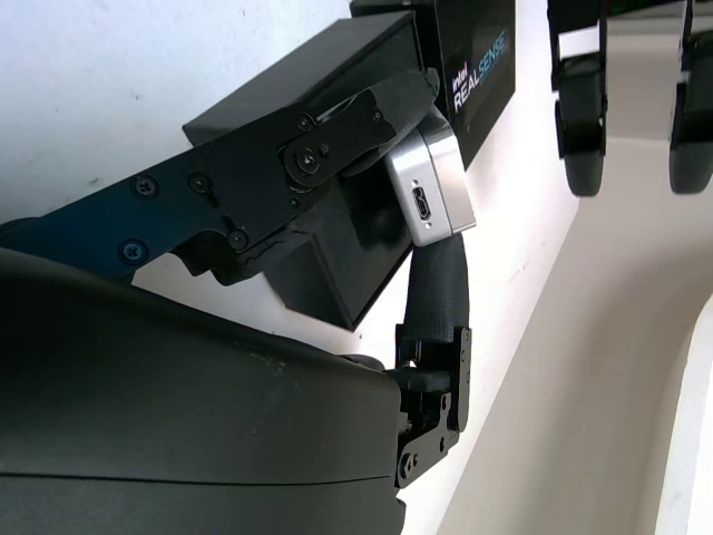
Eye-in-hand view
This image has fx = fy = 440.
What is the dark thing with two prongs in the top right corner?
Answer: It looks like the fingers of another black gripper.
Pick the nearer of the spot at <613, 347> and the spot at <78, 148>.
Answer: spot at <78, 148>
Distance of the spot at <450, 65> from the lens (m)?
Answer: 0.186
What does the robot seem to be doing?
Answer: It seems to be picking up or putting away a small silver device near a black box.
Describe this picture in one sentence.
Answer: A black robot gripper holds a small silver device with a port on its side, with black boxes behind it on a white surface and part of another gripper at the top right.
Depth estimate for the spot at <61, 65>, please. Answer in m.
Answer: 0.105
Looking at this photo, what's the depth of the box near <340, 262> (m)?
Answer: 0.162
